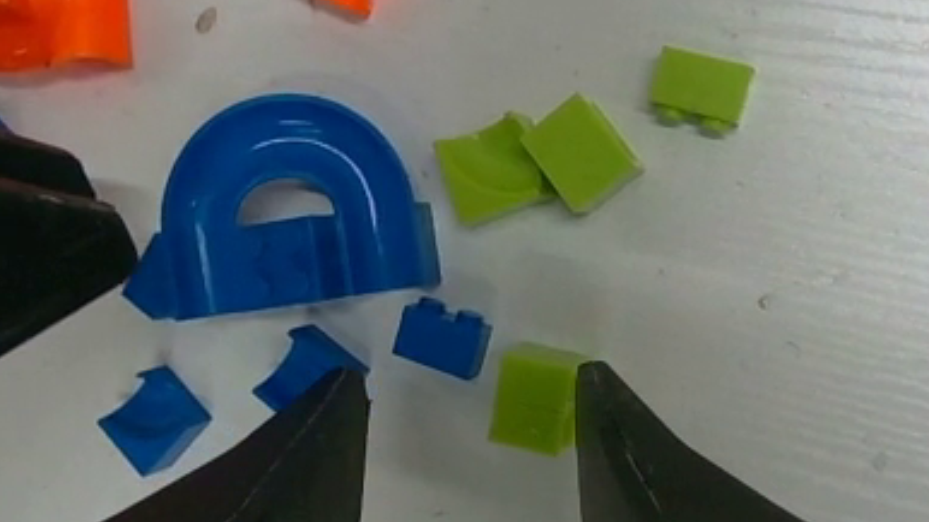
What would you say the width of the green brick at x=699, y=87 is? Roughly is fine.
1 centimetre
Depth of the lime green lego at x=576, y=145 from the viewer?
(A) 16 centimetres
(B) 6 centimetres
(C) 10 centimetres
(D) 4 centimetres
A
What's the as-the-crow-flies distance from the lime green lego at x=576, y=145 to the green brick at x=699, y=87?
(A) 2 centimetres
(B) 4 centimetres
A
